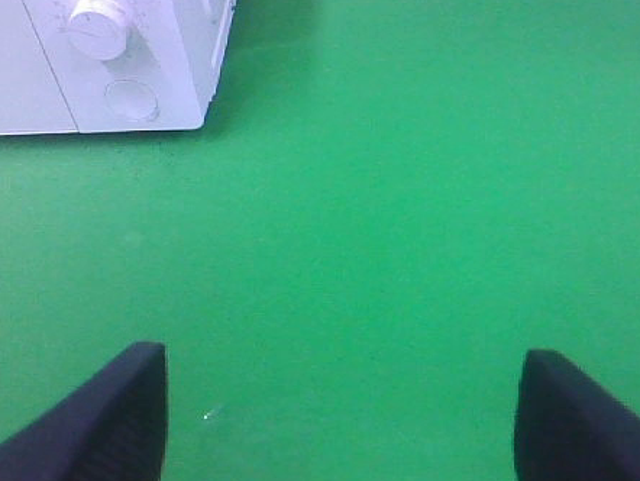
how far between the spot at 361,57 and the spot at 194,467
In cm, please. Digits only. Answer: 34.9
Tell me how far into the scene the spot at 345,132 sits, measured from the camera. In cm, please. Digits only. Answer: 52.7
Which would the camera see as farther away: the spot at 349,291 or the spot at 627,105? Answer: spot at 627,105
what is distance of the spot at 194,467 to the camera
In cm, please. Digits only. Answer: 37.8
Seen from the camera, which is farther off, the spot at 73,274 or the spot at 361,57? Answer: spot at 361,57
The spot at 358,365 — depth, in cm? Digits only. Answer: 40.4
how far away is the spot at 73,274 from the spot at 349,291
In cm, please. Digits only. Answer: 17.5
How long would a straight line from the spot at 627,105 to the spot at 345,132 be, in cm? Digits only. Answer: 20.8
